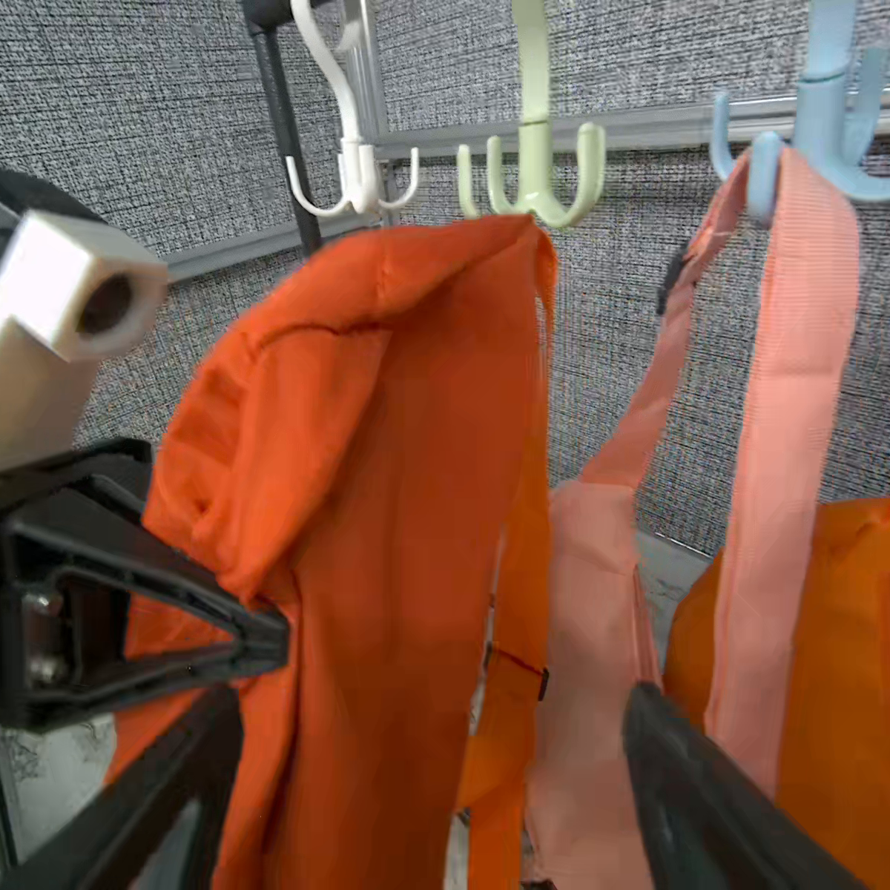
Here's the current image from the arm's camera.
Q1. Tell me the sideways distance I'd have to cover to line up with the pink bag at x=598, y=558. Measure in m. Roughly is fine. Positive means right.
A1. 0.10

Q2. The strap at x=811, y=267 sits on which side of the fingers, left or right?
A2. right

Q3. State the up/down offset of the strap at x=811, y=267 from the gripper's pointing line in the gripper frame. Measure in m. Roughly is fine. Use signs: + is down.
A3. -0.06

